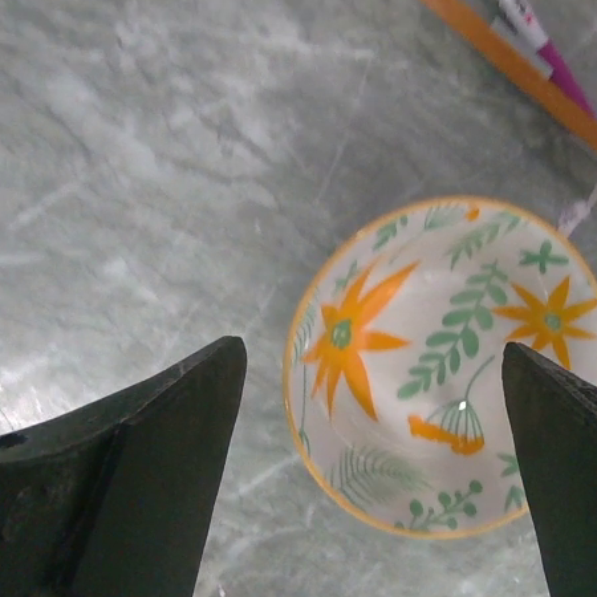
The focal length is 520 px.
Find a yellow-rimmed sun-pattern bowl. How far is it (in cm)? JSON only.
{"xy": [406, 321], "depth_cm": 22.2}
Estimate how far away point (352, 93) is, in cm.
21.9
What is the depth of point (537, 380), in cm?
12.2
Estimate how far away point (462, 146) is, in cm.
23.1
